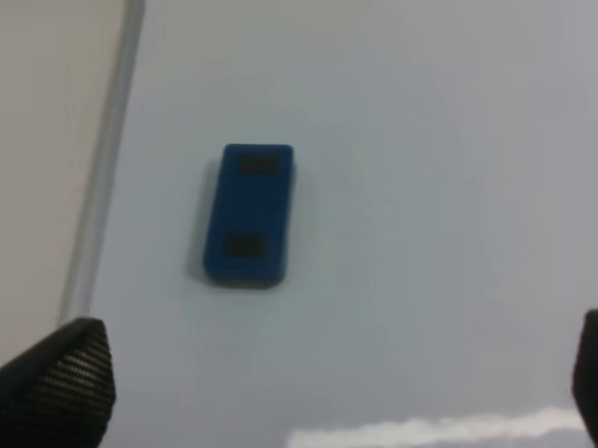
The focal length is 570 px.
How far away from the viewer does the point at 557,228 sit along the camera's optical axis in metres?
0.409

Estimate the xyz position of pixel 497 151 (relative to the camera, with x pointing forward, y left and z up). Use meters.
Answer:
(0.453, -0.158, 0.055)

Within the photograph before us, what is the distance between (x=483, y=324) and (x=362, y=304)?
0.256 feet

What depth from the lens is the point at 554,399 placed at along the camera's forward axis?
1.101ft

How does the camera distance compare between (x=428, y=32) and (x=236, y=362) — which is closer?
(x=236, y=362)

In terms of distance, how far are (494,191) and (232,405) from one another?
24.7 centimetres

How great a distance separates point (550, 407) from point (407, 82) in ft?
0.950

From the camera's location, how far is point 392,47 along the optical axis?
530 millimetres

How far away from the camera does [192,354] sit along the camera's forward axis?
14.44 inches

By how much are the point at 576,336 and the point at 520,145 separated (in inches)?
6.47

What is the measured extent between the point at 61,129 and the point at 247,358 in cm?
28.0

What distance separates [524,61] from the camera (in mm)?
507

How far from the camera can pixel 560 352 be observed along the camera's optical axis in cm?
35.3

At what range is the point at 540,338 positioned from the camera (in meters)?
0.359

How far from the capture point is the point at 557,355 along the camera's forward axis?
352 millimetres

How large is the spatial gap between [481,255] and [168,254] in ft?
0.735

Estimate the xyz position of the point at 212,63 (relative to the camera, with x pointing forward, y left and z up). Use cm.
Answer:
(53.7, 8.0, 14.9)

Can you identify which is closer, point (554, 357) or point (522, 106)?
point (554, 357)

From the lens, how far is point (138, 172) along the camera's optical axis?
1.543ft

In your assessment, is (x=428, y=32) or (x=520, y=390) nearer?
(x=520, y=390)

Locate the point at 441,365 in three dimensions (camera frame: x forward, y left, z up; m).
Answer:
(0.352, -0.088, -0.089)
